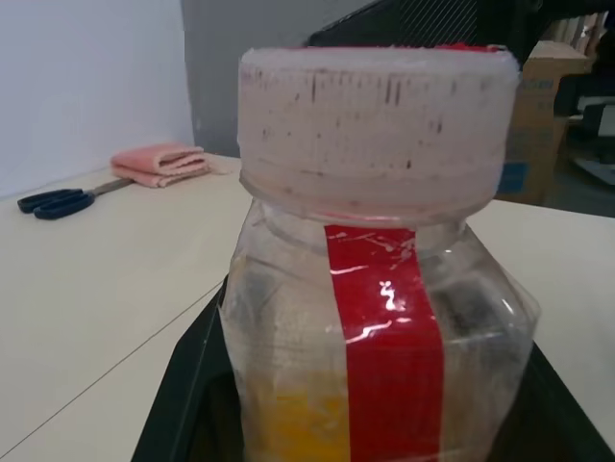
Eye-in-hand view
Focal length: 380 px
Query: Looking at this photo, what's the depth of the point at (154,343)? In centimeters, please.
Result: Around 27.0 centimeters
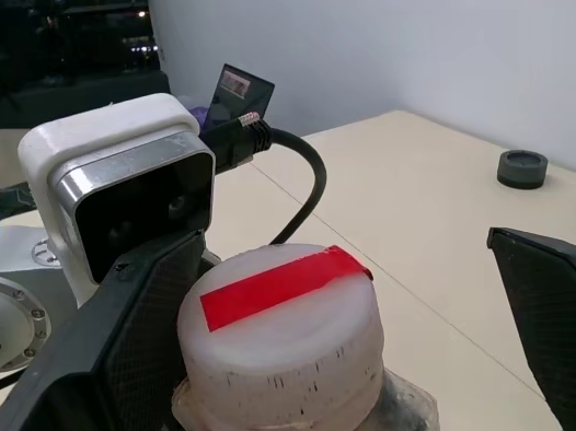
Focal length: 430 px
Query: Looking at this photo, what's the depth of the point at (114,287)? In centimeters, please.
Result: Around 7.3 centimeters
